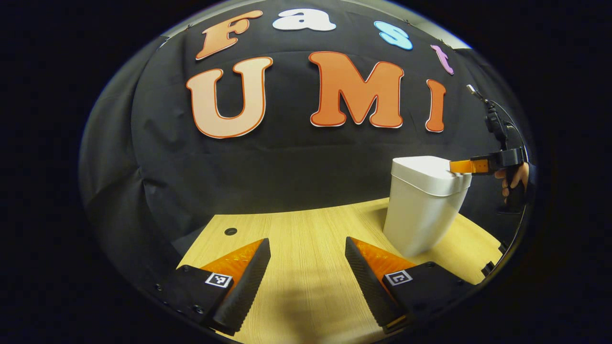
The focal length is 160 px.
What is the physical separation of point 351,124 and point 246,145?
0.35 meters

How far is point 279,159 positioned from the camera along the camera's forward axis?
1.633 ft

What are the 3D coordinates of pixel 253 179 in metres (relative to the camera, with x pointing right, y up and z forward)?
(-0.184, -0.020, 0.521)

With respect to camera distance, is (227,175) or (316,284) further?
(227,175)

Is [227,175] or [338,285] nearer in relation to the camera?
[338,285]

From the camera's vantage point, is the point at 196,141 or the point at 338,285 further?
the point at 196,141

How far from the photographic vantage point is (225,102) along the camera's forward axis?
37.7 cm

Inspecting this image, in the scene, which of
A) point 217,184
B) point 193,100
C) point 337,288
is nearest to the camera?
point 337,288

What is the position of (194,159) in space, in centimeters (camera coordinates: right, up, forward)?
(-40.6, 6.3, 44.9)

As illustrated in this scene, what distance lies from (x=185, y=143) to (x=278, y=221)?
49.1cm

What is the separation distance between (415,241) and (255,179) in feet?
1.83

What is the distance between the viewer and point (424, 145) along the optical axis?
53.1cm

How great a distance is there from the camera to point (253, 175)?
51.3 cm

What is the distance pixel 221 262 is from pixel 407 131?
685 millimetres

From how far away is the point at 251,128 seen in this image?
430 mm

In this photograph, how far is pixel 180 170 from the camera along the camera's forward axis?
45.7 centimetres

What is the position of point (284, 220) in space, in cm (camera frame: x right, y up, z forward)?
(-8.0, -20.1, 56.2)

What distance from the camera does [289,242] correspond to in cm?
45.3

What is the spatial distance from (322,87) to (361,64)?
18.2cm

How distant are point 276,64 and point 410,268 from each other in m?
0.55

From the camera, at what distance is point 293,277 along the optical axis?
0.32m

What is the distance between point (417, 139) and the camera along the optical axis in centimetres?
51.6

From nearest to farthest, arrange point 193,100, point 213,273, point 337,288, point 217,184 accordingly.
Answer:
point 213,273 → point 337,288 → point 193,100 → point 217,184
